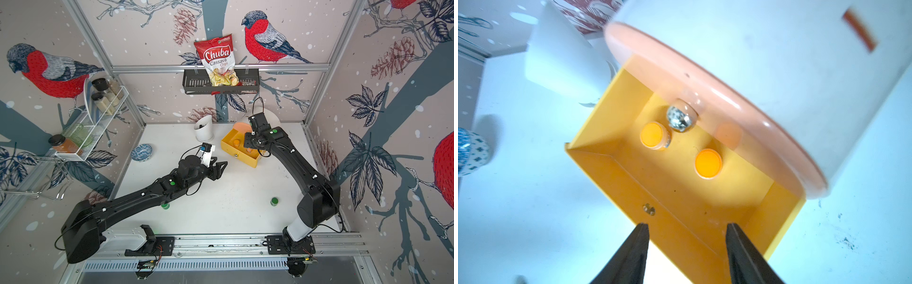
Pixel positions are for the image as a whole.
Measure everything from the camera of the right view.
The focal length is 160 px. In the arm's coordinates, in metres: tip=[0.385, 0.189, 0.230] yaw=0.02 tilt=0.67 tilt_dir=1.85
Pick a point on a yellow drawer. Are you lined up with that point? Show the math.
Yellow drawer: pixel (678, 197)
Spot straight below the gripper: (705, 199)
Error right in the picture ~ -0.036 m
Error up in the picture ~ 0.001 m
Picture right, in the arm's axes = (cos(yaw), sin(yaw)) = (cos(0.02), sin(0.02)) = (1.000, 0.020)
Picture up, in the arm's axes = (-sin(yaw), cos(yaw)) = (-0.020, 1.000)
Move = error right * picture right + error up * picture up = -0.036 * (1.000, 0.020) + 0.001 * (-0.020, 1.000) = (-0.036, 0.000) m
New position = tip + move = (0.385, 0.189) + (-0.036, 0.000) = (0.349, 0.189) m
Distance to move = sqrt((-0.036)**2 + 0.000**2) = 0.036 m
Lined up (within 0.02 m)? 0.036 >= 0.02, so no
